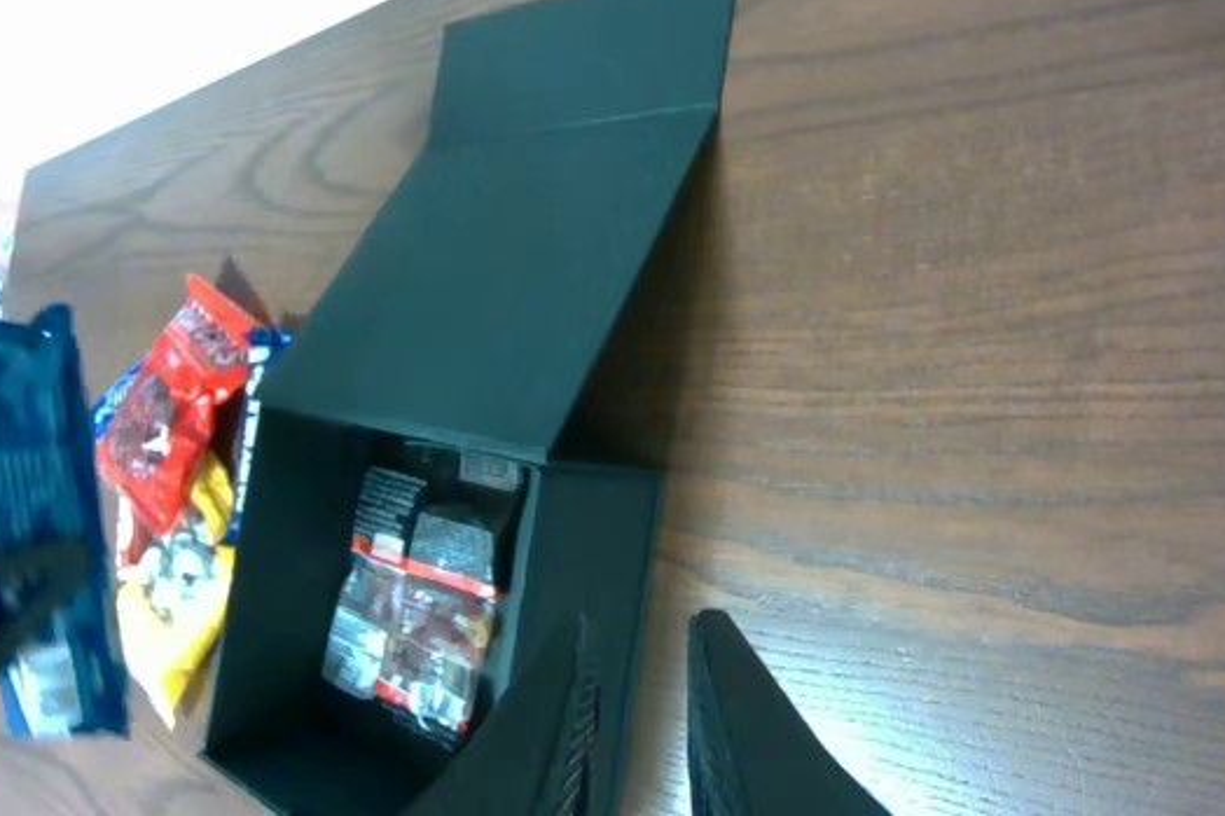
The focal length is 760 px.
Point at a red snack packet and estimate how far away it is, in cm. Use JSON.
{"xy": [195, 372], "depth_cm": 51.5}
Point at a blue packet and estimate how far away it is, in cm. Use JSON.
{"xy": [12, 368], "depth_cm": 28.6}
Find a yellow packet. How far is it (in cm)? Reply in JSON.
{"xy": [174, 595], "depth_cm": 50.2}
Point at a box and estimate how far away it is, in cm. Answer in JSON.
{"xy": [464, 316], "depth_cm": 33.6}
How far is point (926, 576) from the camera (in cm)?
26.7
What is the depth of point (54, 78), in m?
0.713
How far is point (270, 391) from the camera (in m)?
0.378
